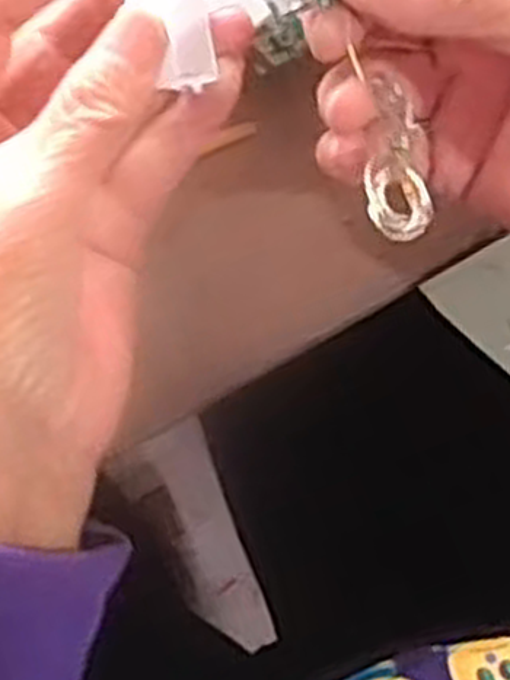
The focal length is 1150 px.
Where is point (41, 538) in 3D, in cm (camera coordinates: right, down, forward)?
(-5.0, 4.6, 27.2)

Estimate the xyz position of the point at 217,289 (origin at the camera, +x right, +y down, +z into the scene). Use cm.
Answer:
(-1.1, -1.5, 34.3)

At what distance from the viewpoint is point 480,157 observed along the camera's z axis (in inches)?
11.91

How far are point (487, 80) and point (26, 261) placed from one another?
0.128m

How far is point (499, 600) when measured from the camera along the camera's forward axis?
60.0cm

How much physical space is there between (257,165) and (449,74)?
2.85 inches

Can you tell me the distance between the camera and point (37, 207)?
0.839ft

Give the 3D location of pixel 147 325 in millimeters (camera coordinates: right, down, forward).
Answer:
(-31, -4, 335)

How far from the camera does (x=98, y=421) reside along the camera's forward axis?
28.2cm

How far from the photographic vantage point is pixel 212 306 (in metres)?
0.341

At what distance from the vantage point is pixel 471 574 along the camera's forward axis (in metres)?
0.606

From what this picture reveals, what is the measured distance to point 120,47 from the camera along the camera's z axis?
0.262 metres

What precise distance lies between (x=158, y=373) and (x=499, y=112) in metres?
0.119

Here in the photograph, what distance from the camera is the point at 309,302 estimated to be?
1.136 feet

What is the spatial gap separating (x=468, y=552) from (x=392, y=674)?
24.9 centimetres

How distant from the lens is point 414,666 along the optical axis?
371 mm
